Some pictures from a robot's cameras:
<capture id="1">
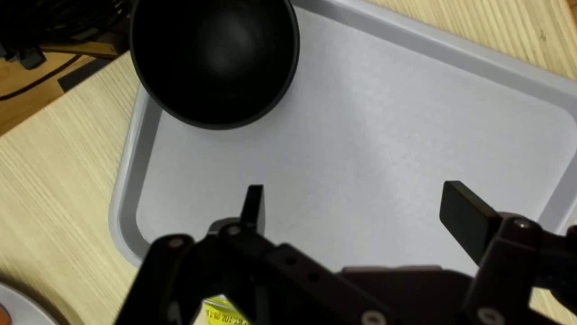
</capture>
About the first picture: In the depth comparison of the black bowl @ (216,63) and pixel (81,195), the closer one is the black bowl @ (216,63).
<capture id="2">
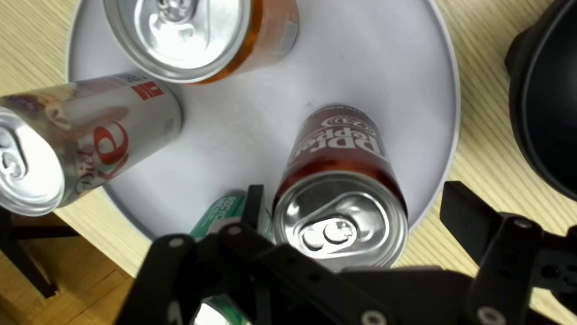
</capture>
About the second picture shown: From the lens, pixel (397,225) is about 13.5cm away.
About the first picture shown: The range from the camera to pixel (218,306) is 34.3cm.
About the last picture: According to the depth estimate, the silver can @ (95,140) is 15.9cm from the camera.
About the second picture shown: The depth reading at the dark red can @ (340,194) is 13.3cm.
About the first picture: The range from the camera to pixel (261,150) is 31.5cm.
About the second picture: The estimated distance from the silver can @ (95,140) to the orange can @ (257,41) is 9.7cm.
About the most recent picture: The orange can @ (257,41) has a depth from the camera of 12.1cm.
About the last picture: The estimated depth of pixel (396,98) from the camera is 20.9cm.
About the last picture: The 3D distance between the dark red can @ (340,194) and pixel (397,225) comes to 2.7cm.
